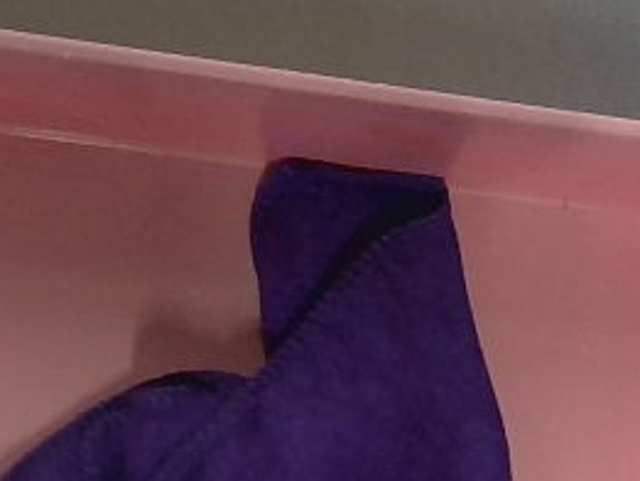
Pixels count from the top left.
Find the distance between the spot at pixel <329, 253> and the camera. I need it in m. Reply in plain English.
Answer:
From the viewpoint of this photo, the spot at pixel <329, 253> is 0.360 metres away.
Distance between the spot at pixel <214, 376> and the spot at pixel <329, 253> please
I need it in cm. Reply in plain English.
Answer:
Measured point to point, the spot at pixel <214, 376> and the spot at pixel <329, 253> are 5.3 centimetres apart.
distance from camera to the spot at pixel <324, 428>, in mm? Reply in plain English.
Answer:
The spot at pixel <324, 428> is at a depth of 340 millimetres.
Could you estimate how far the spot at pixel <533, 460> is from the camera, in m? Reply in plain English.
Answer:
From where the picture was taken, the spot at pixel <533, 460> is about 0.377 metres away.
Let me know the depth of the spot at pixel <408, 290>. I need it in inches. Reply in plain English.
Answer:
The camera is separated from the spot at pixel <408, 290> by 14.1 inches.
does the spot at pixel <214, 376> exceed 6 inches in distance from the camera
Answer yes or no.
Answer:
Yes.
